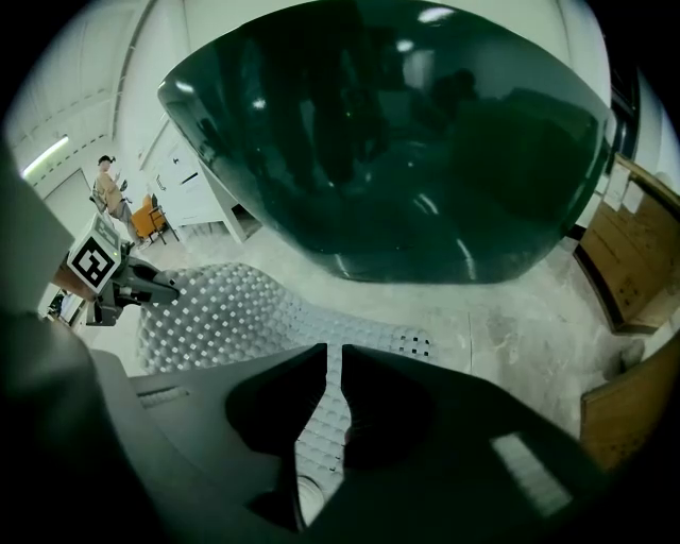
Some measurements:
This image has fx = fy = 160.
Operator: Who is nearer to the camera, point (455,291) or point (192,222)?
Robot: point (455,291)
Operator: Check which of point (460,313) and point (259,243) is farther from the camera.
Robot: point (259,243)
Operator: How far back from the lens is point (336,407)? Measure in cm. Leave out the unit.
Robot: 24.9
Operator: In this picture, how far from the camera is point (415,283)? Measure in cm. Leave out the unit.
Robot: 42.4
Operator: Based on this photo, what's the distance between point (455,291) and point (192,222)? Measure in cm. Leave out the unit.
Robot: 141.3
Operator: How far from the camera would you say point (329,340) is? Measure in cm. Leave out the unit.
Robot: 35.5
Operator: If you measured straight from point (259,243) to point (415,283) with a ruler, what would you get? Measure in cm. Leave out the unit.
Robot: 71.4
